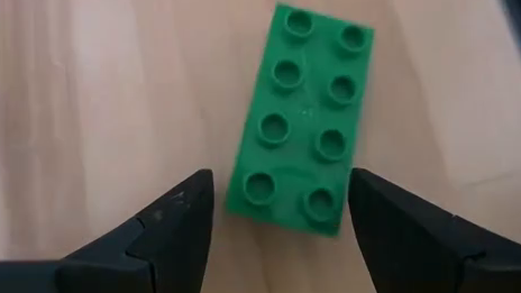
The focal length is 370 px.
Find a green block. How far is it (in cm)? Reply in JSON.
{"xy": [290, 179], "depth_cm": 9.4}
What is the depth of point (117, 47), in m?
0.117
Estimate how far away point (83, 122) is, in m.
0.111
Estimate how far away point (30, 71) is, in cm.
11.3
